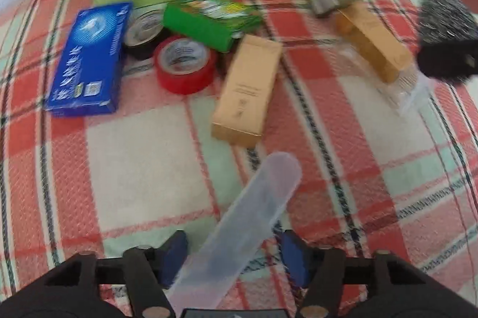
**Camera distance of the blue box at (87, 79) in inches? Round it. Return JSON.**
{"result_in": 7}

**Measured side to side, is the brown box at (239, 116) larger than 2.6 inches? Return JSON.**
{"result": false}

